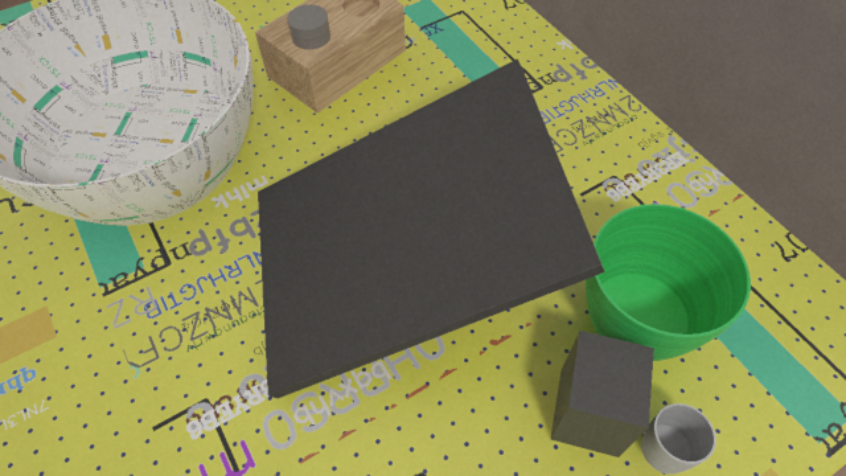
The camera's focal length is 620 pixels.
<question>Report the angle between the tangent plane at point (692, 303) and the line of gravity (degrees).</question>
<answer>19°</answer>
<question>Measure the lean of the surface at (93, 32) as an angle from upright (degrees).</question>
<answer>15°</answer>
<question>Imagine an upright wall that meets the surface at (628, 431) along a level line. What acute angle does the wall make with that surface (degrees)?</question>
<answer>0°</answer>
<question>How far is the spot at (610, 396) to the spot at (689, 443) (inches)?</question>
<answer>3.6 in</answer>
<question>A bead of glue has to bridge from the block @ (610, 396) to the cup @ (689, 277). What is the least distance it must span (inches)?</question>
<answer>0.2 in</answer>
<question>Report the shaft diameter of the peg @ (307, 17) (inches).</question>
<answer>1.4 in</answer>
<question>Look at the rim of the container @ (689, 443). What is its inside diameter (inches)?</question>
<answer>1.3 in</answer>
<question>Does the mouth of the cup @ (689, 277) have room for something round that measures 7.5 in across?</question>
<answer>nope</answer>
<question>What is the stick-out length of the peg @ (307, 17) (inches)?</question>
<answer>0.8 in</answer>
